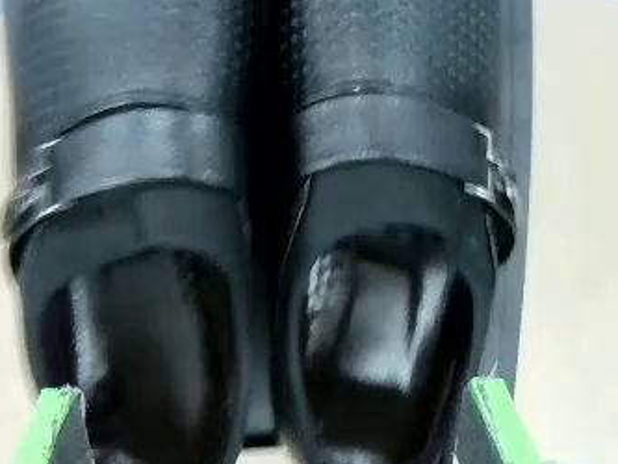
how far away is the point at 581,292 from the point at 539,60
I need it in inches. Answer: 5.4 inches
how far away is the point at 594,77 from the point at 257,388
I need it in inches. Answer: 10.7 inches
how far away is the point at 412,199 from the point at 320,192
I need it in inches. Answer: 0.9 inches
